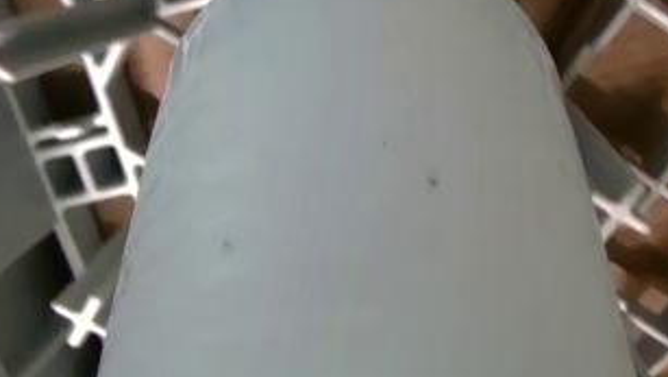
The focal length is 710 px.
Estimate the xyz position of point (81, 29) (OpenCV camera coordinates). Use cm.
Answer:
(-5.5, -3.5, 15.7)

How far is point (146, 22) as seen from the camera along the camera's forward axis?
0.190 metres

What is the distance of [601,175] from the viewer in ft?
0.427

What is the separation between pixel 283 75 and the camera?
90 mm

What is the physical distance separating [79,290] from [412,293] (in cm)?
9.6

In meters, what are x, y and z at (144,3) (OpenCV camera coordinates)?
(-0.050, -0.050, 0.192)

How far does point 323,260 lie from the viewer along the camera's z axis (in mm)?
72

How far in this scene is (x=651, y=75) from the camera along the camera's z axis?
0.201 meters

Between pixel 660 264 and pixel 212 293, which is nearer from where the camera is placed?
pixel 212 293

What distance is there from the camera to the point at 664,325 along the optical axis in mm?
214

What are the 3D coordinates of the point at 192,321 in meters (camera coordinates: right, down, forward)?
(-0.014, 0.014, 0.073)

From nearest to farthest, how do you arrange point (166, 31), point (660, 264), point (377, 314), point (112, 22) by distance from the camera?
point (377, 314) → point (112, 22) → point (166, 31) → point (660, 264)

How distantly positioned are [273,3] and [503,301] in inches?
2.12

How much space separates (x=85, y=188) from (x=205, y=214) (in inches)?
6.00

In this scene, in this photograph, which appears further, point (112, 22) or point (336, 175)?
point (112, 22)

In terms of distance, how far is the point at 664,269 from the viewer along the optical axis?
221 millimetres

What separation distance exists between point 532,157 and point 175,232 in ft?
0.146

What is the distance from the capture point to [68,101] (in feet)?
0.733

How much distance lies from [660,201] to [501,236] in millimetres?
152

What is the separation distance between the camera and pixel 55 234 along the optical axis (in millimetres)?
230

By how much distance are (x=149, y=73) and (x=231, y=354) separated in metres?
0.166

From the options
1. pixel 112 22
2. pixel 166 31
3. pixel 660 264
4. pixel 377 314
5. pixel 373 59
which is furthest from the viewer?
pixel 660 264

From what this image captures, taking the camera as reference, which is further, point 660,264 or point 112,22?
point 660,264
